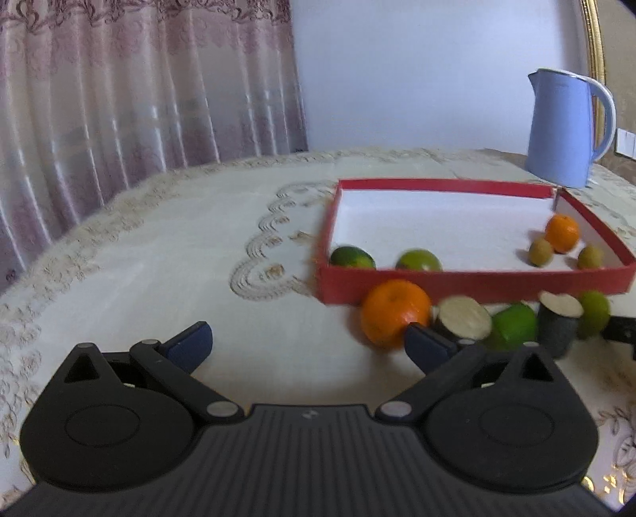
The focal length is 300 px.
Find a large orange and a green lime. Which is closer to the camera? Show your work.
Large orange: pixel (396, 304), depth ≈ 16.3 cm
Green lime: pixel (345, 255), depth ≈ 21.7 cm
Comparison: 16.3 < 21.7
Closer: large orange
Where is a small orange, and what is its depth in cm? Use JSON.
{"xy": [561, 230], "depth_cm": 21.9}
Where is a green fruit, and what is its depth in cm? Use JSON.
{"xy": [413, 259], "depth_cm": 20.0}
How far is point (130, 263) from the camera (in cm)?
29.7
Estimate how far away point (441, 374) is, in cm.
7.3
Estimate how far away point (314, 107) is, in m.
1.240
